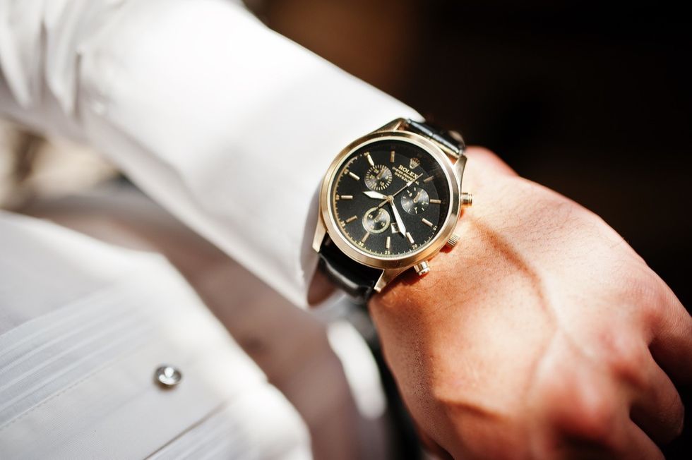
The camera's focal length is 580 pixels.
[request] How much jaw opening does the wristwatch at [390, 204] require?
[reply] Roughly 4.2 cm
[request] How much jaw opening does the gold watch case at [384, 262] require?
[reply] Roughly 3.9 cm
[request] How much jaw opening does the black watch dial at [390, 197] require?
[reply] Roughly 3.4 cm
